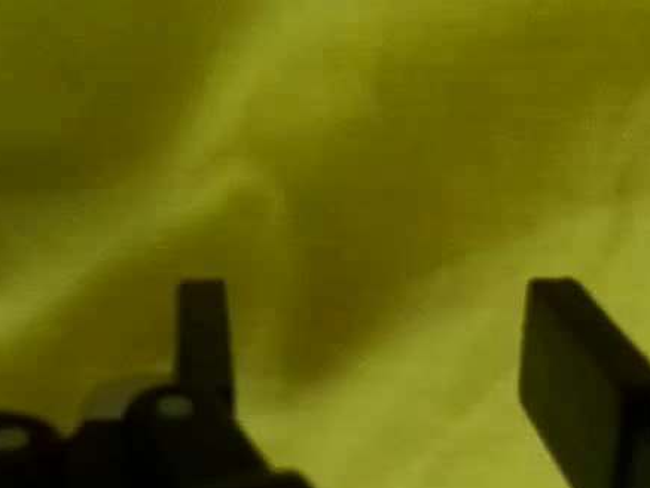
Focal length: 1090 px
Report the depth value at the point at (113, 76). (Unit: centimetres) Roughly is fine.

19 centimetres.

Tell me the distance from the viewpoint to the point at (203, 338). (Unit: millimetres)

146 millimetres.

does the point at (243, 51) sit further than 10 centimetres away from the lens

Yes.

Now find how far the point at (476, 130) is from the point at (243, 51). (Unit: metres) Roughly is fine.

0.04 metres.

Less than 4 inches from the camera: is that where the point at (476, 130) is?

No.

